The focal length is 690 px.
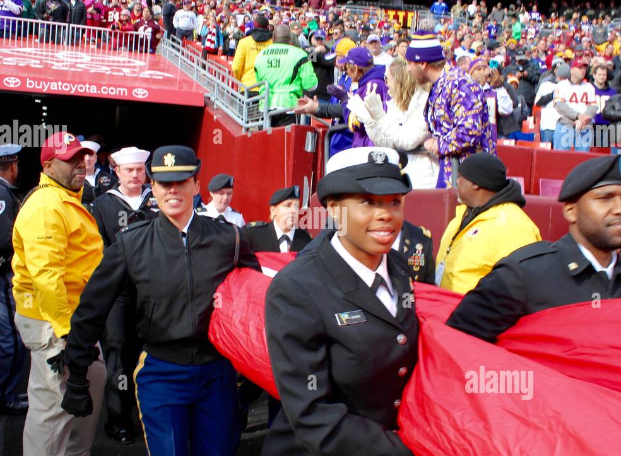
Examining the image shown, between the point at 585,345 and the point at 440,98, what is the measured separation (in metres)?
2.73

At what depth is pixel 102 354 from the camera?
228 inches

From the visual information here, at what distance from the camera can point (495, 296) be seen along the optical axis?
2.52 meters

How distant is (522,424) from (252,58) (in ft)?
35.6

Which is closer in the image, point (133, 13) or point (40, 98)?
point (40, 98)

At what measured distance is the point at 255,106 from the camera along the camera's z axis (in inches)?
452

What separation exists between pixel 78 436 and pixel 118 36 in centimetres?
1969

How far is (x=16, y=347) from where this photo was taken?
5771 millimetres

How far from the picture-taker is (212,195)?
739 centimetres

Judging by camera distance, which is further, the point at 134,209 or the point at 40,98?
the point at 40,98

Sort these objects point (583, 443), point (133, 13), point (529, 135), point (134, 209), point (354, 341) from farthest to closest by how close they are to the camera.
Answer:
point (133, 13) → point (529, 135) → point (134, 209) → point (354, 341) → point (583, 443)

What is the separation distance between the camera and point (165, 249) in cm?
360

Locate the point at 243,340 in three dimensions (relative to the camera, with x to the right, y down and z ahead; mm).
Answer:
(-306, 513, 3118)

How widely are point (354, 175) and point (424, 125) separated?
10.4ft

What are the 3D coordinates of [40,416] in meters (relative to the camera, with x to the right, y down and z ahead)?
(-1.61, 1.12, 4.07)

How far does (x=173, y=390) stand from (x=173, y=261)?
0.66 meters

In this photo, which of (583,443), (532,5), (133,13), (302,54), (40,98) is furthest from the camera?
(532,5)

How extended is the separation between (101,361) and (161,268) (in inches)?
52.8

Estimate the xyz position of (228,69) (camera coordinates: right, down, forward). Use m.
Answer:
(-1.61, -3.09, 13.57)

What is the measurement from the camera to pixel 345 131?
809 centimetres

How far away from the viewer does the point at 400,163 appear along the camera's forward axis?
268 cm

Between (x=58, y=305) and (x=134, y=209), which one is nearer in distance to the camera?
(x=58, y=305)

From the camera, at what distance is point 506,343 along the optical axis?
2484 millimetres
